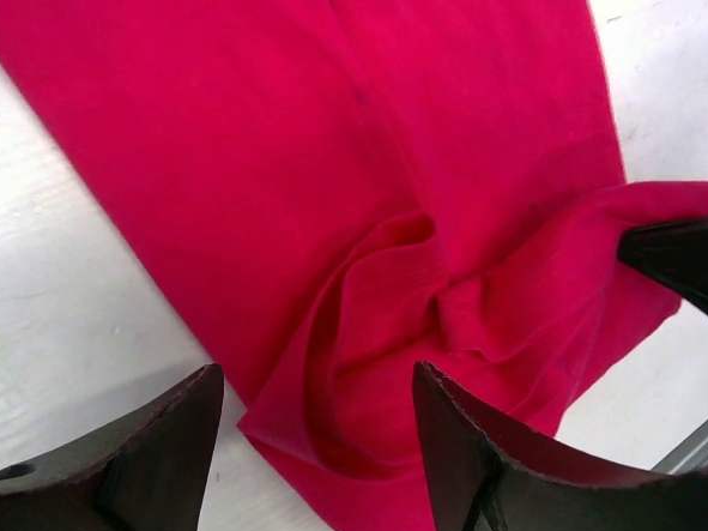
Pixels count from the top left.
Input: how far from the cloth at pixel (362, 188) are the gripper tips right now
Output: I'd put it at 7.3 centimeters.
